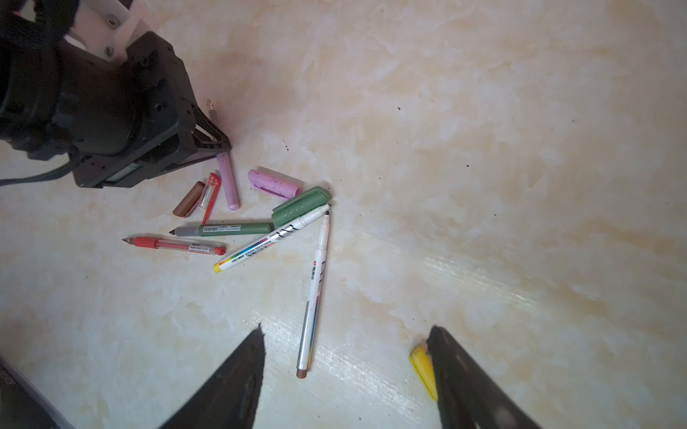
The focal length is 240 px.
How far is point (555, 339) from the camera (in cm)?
16.8
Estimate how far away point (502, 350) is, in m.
0.175
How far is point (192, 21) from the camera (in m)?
0.303
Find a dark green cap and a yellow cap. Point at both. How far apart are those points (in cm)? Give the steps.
Dark green cap: pixel (316, 197), depth ≈ 21.6 cm
Yellow cap: pixel (418, 358), depth ≈ 18.1 cm
Difference across the image ≈ 14.1 cm
Depth difference = 21.6 - 18.1 = 3.5 cm
Total distance = √(difference across the image² + depth difference²) = √(14.1² + 3.5²) = 14.5 cm
